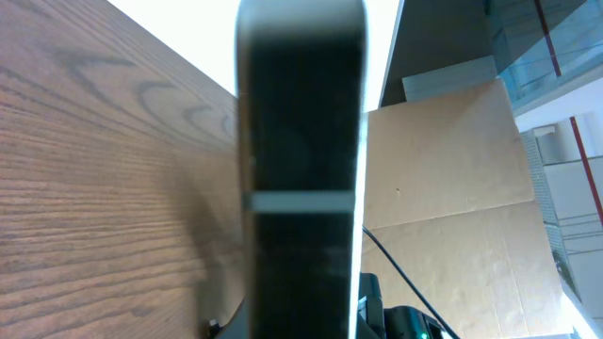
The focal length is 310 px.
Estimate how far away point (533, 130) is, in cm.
303.7
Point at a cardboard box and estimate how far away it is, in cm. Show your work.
Position in the image: (453, 217)
Edges: (383, 245), (536, 203)
Size in pixels = √((536 − 383)² + (245 − 203)²) = 159 px
Real size ≈ 49.5 cm
Distance = focal length × real size ÷ size in pixels = 310 × 49.5 ÷ 159 = 96.5 cm
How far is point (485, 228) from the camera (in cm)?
98.3
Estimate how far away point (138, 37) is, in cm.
39.3
